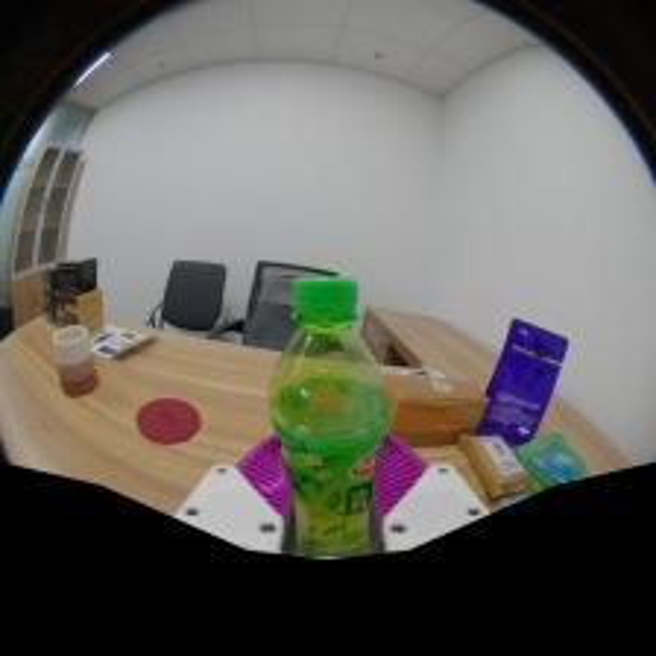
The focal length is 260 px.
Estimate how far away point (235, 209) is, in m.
1.36
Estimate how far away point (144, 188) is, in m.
1.23
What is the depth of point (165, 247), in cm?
137.4
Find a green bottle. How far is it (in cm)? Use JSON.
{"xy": [326, 420], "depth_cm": 8.6}
